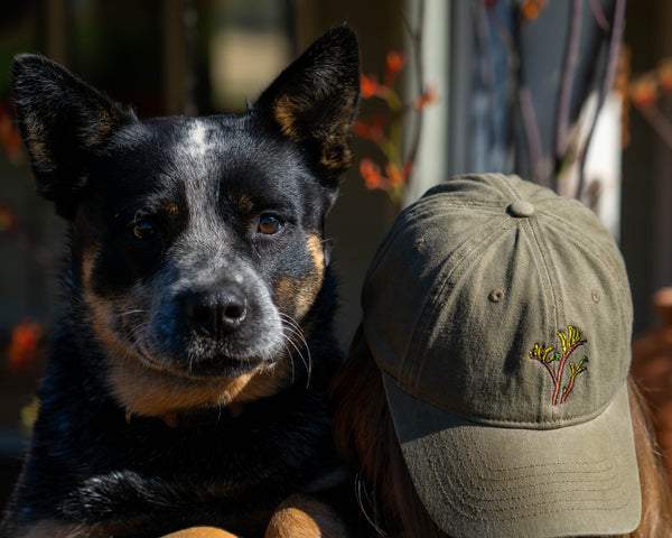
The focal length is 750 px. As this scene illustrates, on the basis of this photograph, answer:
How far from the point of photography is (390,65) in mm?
2396

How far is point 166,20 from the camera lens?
21.4ft

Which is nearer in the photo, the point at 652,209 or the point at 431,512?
the point at 431,512

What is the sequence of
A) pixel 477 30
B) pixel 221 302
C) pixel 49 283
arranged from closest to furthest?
pixel 221 302 < pixel 477 30 < pixel 49 283

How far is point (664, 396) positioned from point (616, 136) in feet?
3.39

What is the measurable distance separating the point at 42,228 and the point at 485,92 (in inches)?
210

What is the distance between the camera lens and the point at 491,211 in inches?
61.1

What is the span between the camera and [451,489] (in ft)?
4.61

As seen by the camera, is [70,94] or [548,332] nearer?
[548,332]

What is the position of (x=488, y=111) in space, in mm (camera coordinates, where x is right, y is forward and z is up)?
(538, 2629, 554)

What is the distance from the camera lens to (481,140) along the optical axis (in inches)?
104

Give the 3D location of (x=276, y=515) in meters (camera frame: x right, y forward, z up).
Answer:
(-0.12, 1.53, -0.50)

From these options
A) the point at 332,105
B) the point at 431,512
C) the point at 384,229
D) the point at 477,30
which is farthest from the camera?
the point at 384,229

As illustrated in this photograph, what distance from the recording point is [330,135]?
210 centimetres

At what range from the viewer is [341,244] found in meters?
6.44

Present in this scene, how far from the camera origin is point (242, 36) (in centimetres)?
675

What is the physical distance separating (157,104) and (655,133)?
4.33 metres

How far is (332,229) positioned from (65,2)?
125 inches

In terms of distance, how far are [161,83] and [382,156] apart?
216 centimetres

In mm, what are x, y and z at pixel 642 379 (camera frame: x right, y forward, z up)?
(878, 2139, -316)

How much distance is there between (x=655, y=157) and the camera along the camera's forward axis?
6.20 meters

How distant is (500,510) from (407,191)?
145 cm

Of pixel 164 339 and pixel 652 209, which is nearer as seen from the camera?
pixel 164 339
